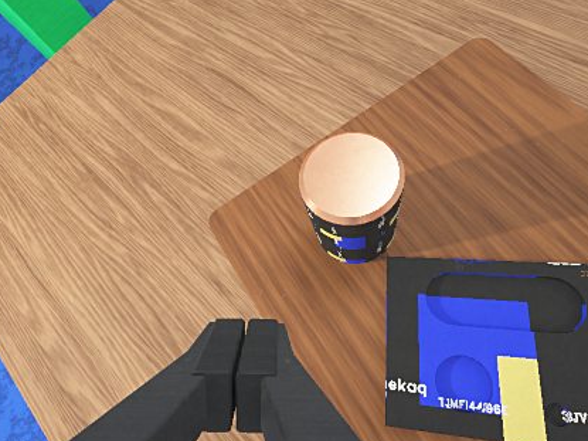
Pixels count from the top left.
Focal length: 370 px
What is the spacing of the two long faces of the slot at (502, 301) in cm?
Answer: 4 cm
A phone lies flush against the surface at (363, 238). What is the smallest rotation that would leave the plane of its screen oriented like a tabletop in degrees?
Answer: 90°
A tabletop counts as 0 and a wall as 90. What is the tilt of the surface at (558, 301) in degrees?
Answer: 0°
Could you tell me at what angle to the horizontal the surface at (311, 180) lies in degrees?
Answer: 2°
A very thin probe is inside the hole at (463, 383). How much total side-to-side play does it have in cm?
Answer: 4 cm
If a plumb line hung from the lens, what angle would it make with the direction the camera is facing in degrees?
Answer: 24°
